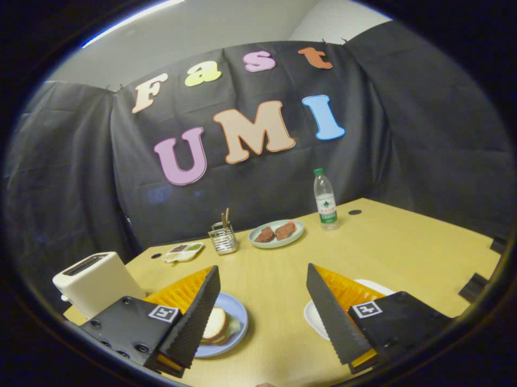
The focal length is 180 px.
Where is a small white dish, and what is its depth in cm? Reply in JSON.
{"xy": [276, 243], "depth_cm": 53.8}
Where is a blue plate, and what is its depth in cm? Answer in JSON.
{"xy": [228, 302], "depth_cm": 28.6}
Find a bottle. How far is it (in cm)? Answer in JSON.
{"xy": [323, 194], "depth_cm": 55.5}
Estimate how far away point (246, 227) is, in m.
0.941
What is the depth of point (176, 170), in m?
0.877
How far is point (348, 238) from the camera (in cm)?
47.0
